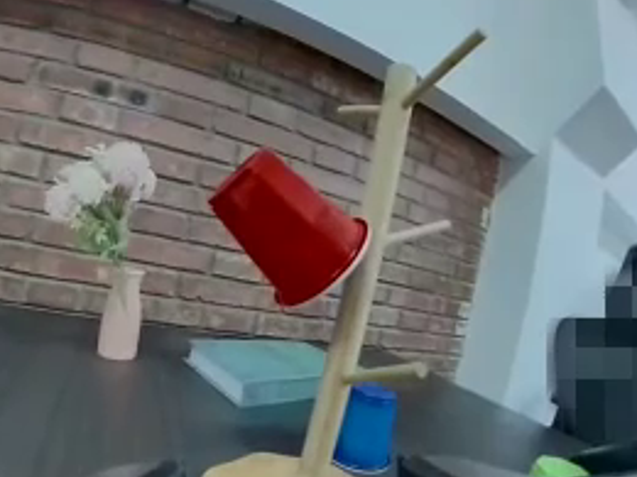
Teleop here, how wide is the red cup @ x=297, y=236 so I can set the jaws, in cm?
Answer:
approximately 5.1 centimetres
